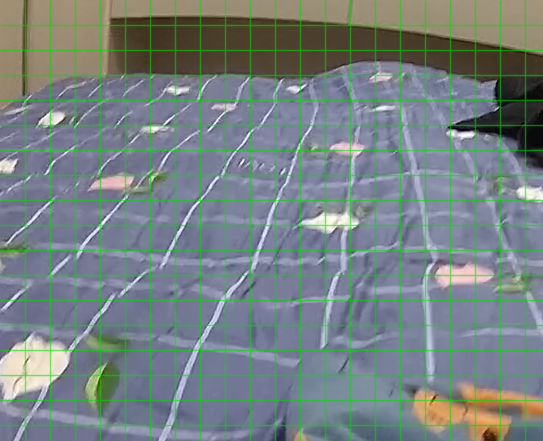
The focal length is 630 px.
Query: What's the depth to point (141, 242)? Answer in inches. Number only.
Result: 18.4
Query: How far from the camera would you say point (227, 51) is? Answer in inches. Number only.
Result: 74.4
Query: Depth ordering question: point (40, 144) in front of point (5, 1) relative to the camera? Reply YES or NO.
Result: YES
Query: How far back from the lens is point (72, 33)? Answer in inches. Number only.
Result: 70.1
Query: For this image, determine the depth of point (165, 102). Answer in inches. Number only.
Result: 39.4
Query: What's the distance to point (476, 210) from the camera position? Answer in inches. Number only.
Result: 20.9
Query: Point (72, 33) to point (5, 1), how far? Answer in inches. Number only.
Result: 10.5
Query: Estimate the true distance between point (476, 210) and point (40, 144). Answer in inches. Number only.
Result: 21.0
